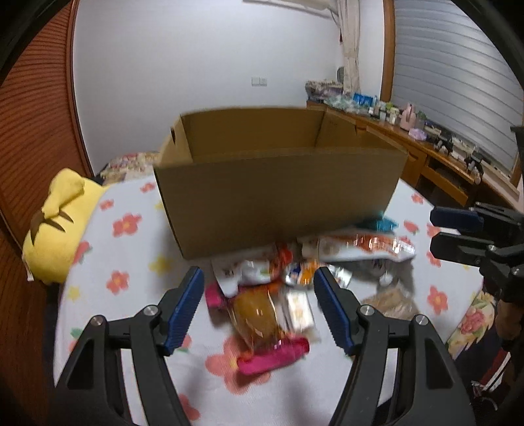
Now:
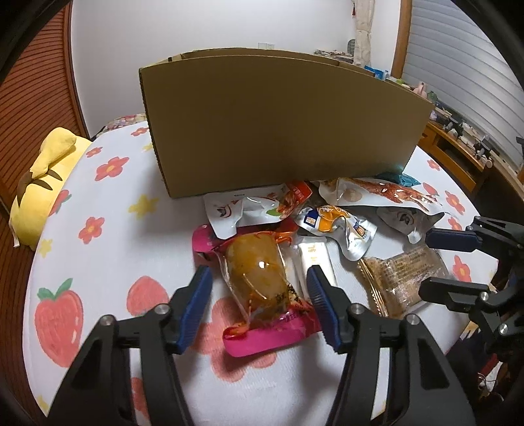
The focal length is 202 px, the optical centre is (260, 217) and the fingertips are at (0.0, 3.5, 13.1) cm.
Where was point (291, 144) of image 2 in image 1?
[279, 215]
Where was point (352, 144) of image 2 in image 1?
[332, 206]
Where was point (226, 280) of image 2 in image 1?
[234, 325]
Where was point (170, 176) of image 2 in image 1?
[184, 245]
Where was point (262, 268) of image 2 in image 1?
[258, 314]
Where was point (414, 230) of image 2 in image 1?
[385, 273]
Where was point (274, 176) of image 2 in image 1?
[267, 236]
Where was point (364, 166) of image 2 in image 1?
[344, 219]
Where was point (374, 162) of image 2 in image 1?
[355, 213]
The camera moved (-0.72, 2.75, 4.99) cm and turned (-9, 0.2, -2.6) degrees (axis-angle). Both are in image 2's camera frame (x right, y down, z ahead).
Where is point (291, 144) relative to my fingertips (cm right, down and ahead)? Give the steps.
In image 1: (279, 215)
Lens distortion: too large to triangulate
Estimated depth ≈ 16.3 cm
Right of the camera ≈ 2.6 cm
Down from the camera ≈ -6.2 cm
From the fingertips = (right, down, depth) − fingertips = (2.6, -6.2, 16.3) − (0.0, 3.5, 13.1) = (2.6, -9.7, 3.2) cm
Would the fingertips close on that exact spot? no
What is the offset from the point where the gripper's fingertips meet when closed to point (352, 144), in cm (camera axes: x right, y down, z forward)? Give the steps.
In image 1: (332, 206)
Lens distortion: too large to triangulate
Estimated depth ≈ 17.6 cm
Right of the camera ≈ 9.2 cm
Down from the camera ≈ -7.3 cm
From the fingertips = (right, down, depth) − fingertips = (9.2, -7.3, 17.6) − (0.0, 3.5, 13.1) = (9.2, -10.8, 4.5) cm
Would the fingertips close on that exact spot? no
